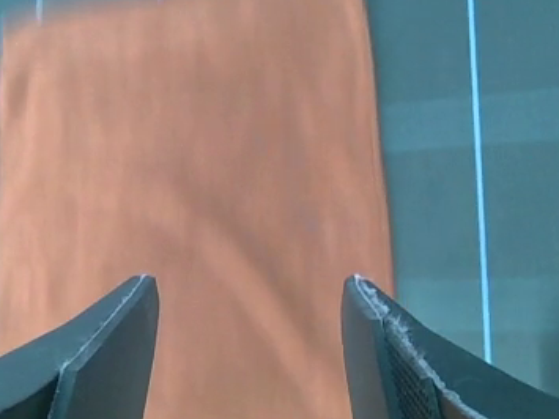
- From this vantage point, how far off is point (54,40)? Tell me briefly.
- From the viewpoint of this photo, point (54,40) is 46.6 centimetres away.
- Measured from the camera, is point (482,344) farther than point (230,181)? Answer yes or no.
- no
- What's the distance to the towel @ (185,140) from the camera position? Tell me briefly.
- The range from the camera to the towel @ (185,140) is 42.1 centimetres.
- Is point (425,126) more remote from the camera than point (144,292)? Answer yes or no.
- yes
